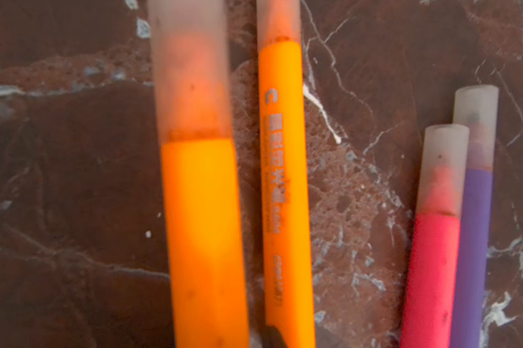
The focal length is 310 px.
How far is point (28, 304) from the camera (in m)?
0.086
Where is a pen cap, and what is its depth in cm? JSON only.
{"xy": [475, 99], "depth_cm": 13.6}
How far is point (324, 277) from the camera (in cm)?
11.6
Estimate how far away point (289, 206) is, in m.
0.100
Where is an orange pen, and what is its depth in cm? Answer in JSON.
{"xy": [280, 76], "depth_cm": 10.3}
